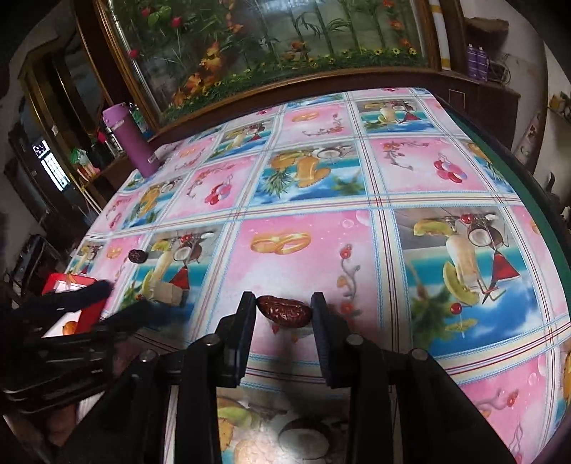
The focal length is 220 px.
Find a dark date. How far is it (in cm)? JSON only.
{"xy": [288, 313], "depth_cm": 11.2}
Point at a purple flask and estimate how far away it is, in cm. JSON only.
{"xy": [117, 118], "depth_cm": 34.2}
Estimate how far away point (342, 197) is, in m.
0.20
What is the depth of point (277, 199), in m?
0.23
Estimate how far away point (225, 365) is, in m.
0.07
